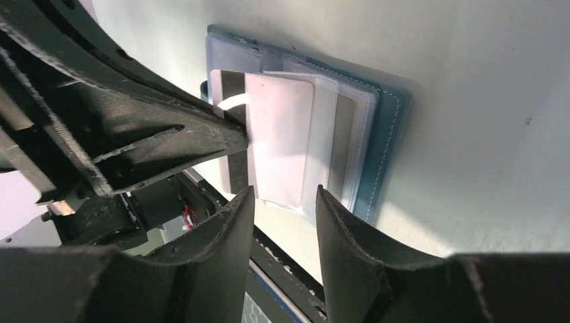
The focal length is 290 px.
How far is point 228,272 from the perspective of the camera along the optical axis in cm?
8.2

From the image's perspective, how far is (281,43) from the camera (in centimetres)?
16.2

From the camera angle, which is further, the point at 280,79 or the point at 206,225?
the point at 280,79

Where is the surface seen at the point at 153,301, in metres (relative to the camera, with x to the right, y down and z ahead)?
(-0.020, 0.021, 0.044)

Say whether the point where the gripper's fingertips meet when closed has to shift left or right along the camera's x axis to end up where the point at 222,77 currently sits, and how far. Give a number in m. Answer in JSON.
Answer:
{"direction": "left", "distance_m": 0.033}

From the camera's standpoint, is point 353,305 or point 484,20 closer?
point 353,305

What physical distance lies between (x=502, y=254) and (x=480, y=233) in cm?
9.5

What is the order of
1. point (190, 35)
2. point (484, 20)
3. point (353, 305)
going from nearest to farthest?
point (353, 305), point (484, 20), point (190, 35)

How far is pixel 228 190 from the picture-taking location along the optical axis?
0.19 metres

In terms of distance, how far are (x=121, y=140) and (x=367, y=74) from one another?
13.4cm

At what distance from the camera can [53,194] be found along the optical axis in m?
0.14

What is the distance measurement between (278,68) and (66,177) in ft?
0.42

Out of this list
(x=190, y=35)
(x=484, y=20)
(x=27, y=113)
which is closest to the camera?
(x=484, y=20)

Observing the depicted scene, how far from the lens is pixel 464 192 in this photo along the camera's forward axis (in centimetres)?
11.2

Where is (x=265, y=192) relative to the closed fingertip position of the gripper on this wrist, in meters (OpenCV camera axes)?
(-0.012, 0.003, 0.039)

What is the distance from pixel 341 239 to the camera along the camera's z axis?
0.08 meters

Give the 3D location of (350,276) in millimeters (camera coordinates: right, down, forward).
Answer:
(15, 27, 69)

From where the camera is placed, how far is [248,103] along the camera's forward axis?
0.511 ft

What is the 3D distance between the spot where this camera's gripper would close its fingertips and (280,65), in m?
0.07

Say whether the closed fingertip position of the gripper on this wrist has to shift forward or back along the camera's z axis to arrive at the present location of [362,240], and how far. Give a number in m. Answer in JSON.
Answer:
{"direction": "back", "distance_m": 0.068}

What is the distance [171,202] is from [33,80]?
0.29 metres

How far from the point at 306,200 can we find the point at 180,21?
7.56 inches

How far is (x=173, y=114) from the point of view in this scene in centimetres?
15.3

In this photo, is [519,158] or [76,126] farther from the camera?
[76,126]

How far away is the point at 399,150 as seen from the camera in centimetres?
12.8

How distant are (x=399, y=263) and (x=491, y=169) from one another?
6.6 cm

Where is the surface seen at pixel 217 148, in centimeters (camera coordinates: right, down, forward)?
(-4.1, -0.8, 16.8)
